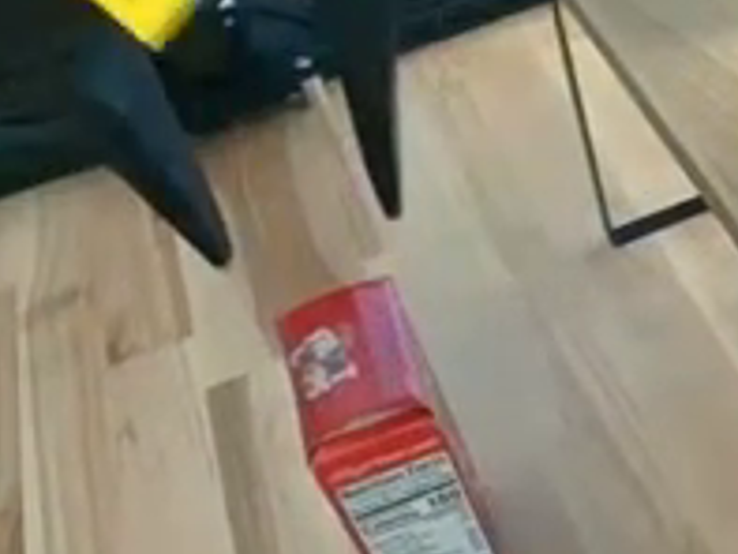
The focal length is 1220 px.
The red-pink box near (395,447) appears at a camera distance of 373mm.
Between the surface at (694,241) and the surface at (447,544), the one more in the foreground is the surface at (447,544).
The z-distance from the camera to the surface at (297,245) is 657mm.
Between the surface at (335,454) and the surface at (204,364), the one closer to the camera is the surface at (335,454).
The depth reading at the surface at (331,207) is 673mm.
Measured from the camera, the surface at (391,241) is 636mm away.
